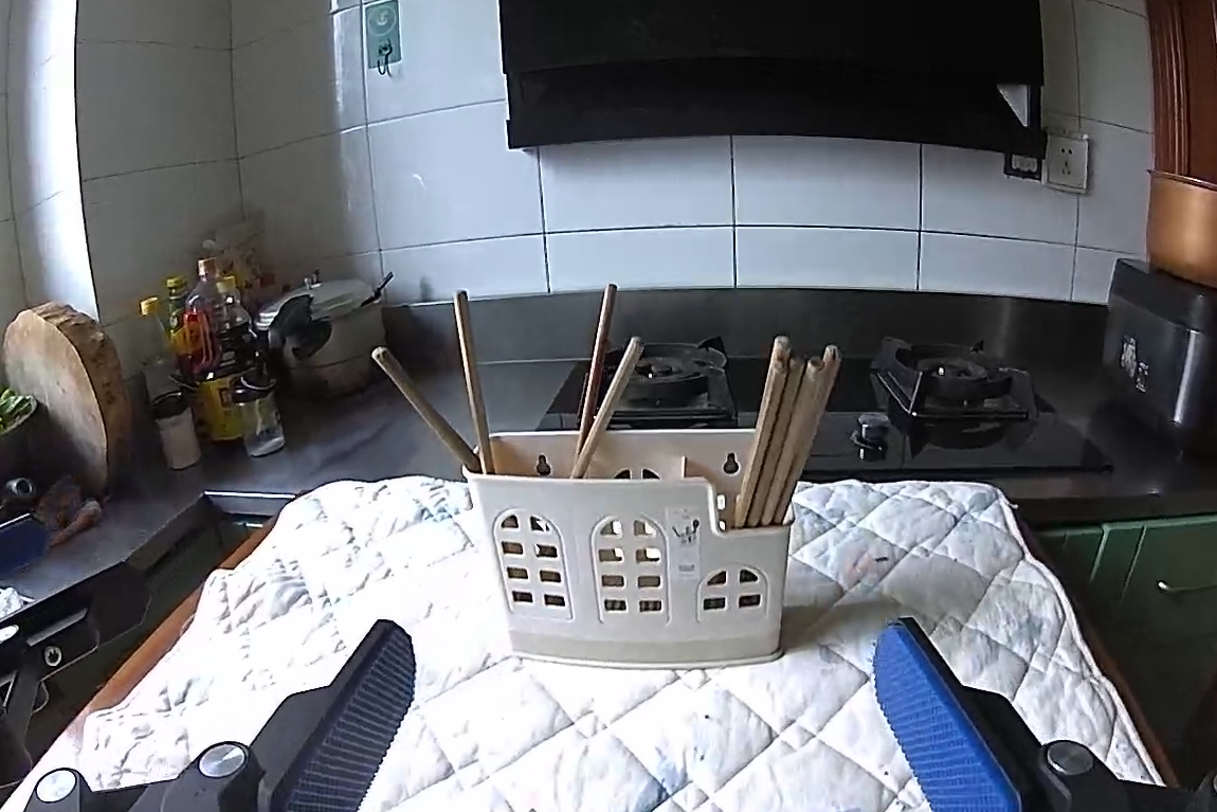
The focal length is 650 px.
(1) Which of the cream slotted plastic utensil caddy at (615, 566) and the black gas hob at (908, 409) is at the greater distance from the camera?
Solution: Of the two, the cream slotted plastic utensil caddy at (615, 566) and the black gas hob at (908, 409), the farther is the black gas hob.
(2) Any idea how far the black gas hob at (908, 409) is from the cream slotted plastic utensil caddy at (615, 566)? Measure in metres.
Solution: The cream slotted plastic utensil caddy at (615, 566) lies at a distance from the black gas hob at (908, 409) of about 0.599 m.
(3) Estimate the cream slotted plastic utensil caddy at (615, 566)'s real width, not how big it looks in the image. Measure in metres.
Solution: From the image, the width of the cream slotted plastic utensil caddy at (615, 566) is estimated at 0.182 m.
